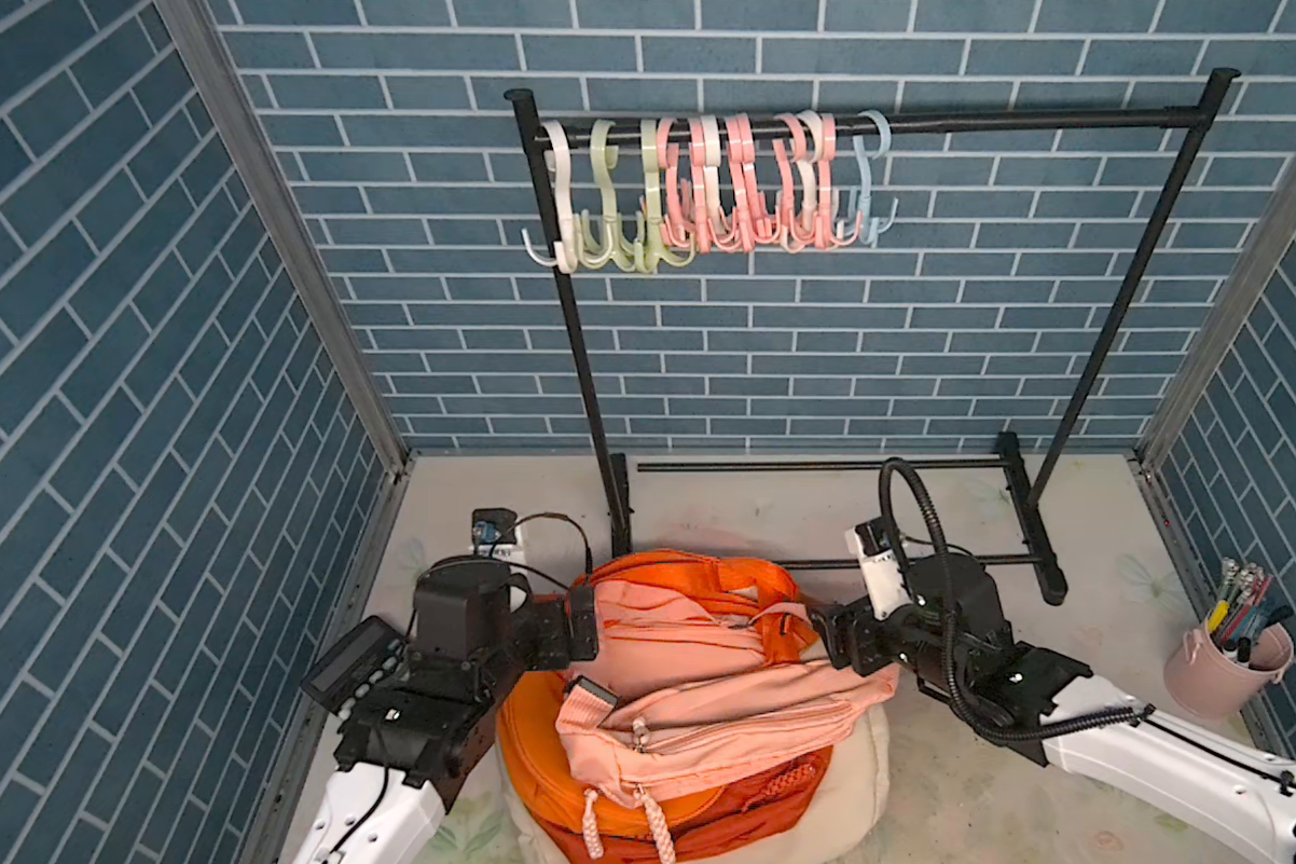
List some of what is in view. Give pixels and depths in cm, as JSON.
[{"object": "white plastic hook", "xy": [563, 258], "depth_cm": 72.3}, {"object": "black calculator", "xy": [368, 674], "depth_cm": 96.4}]
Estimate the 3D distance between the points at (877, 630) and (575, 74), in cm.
66.1
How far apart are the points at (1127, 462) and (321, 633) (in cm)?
121.4
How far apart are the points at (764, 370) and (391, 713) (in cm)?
76.0
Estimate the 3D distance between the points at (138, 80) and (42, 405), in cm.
34.1
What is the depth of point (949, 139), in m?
0.899
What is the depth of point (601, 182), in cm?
71.9
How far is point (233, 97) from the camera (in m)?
0.839
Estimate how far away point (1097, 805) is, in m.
0.891
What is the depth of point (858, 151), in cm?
73.5
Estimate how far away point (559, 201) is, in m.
0.728
